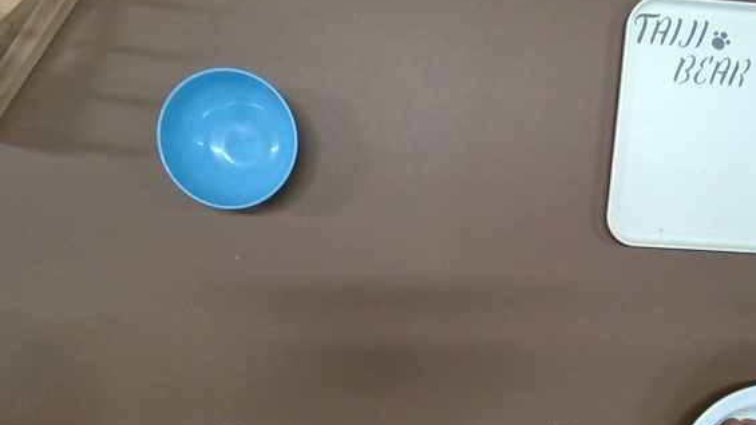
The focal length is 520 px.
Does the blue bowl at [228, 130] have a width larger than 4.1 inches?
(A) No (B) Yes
(B)

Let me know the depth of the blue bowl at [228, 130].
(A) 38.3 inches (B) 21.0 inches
(B)

